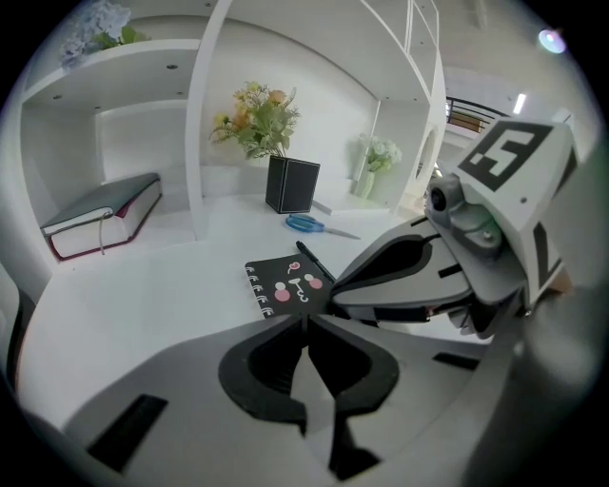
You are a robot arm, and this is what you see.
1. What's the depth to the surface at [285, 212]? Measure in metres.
0.319 metres
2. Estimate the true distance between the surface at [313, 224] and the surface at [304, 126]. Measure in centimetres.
36.8 centimetres
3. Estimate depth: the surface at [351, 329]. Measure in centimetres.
7.5 centimetres
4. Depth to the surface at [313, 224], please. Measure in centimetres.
28.0 centimetres
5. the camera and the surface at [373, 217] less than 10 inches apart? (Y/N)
N
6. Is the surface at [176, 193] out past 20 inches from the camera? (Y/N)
N
